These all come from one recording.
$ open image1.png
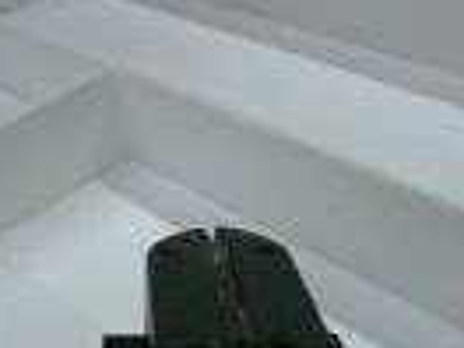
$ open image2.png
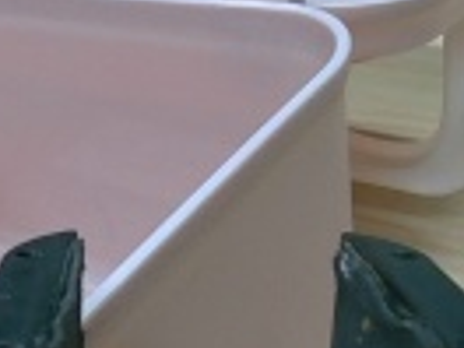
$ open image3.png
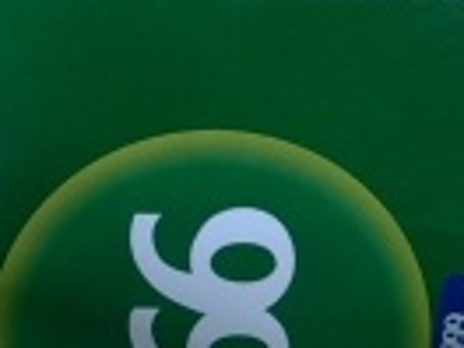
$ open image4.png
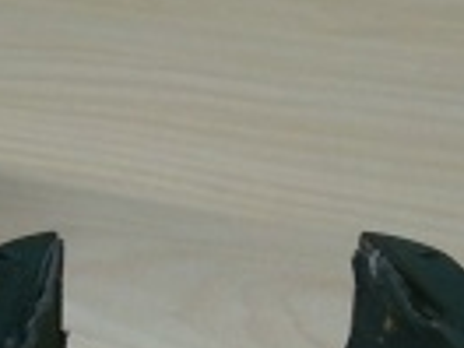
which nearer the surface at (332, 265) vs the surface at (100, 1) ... surface at (332, 265)
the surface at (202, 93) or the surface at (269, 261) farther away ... surface at (202, 93)
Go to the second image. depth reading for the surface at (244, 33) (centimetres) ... 19.6
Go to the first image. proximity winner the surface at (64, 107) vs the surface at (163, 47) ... surface at (64, 107)
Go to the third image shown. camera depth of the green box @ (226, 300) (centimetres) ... 8.2
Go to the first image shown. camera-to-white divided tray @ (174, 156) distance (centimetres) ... 17.0
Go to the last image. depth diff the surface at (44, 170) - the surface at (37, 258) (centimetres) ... 20.0
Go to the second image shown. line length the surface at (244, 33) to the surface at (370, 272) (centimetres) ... 11.6
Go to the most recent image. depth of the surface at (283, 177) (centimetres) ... 28.4
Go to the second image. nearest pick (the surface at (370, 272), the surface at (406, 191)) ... surface at (370, 272)
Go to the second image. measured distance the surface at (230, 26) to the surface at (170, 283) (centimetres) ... 8.9
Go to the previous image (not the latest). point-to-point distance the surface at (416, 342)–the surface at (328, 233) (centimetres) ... 1.6
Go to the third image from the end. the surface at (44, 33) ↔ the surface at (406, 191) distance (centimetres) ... 14.7
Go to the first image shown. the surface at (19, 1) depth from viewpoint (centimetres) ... 25.8
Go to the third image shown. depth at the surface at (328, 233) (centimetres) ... 8.1
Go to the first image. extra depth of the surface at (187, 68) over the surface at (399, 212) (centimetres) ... 8.3
